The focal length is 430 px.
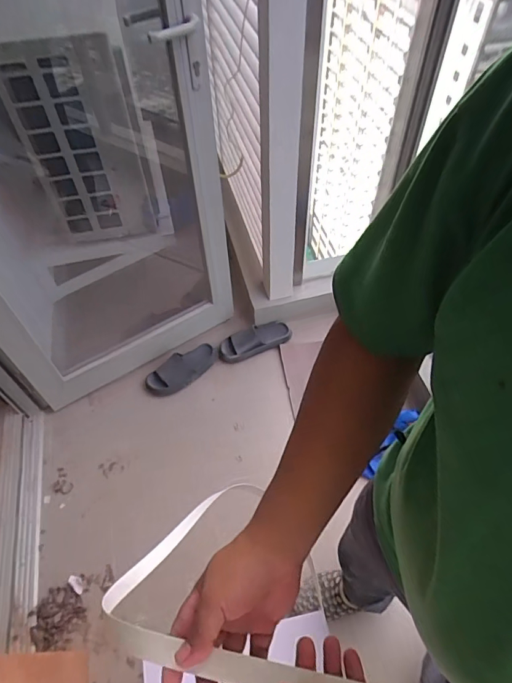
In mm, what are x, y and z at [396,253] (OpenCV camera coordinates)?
(97, -61, 297)

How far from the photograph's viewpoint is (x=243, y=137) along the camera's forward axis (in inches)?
50.46

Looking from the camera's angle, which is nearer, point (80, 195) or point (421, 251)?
point (421, 251)

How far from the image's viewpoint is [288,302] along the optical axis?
160.9 centimetres

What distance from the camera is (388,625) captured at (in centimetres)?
106.5

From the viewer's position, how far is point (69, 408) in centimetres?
151.8

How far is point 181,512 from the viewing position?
134.6cm

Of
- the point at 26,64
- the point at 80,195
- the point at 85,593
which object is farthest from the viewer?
the point at 80,195

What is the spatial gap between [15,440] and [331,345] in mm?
1326

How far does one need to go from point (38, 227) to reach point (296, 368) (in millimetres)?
986

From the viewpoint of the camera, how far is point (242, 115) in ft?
3.921

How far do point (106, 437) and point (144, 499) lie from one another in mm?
242

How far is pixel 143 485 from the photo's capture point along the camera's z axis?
137.9 centimetres

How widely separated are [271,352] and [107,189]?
0.786 m

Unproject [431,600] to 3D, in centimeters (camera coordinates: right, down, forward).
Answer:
(12.4, 18.2, 30.4)

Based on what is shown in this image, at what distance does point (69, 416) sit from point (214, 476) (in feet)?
1.808

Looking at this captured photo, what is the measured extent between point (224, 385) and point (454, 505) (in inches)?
51.55

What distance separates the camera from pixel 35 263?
147.2cm

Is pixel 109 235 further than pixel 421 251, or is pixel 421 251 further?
pixel 109 235

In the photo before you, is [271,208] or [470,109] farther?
[271,208]

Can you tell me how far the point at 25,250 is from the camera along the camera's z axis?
1422mm

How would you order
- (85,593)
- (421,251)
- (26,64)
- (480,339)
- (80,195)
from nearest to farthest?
(480,339), (421,251), (26,64), (85,593), (80,195)

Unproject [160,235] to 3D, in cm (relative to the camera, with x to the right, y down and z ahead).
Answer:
(-33.6, -37.2, 152.6)
